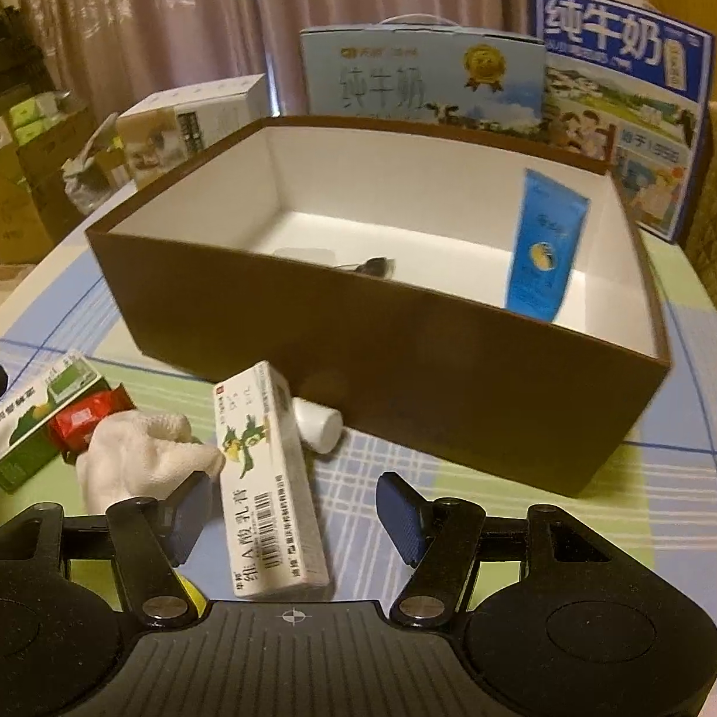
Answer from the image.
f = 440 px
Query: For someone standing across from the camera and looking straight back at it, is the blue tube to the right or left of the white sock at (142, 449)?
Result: left
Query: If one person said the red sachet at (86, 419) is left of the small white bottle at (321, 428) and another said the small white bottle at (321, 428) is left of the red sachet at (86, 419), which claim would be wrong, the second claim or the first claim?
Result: the second claim
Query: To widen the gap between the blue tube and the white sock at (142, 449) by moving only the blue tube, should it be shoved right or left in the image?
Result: right
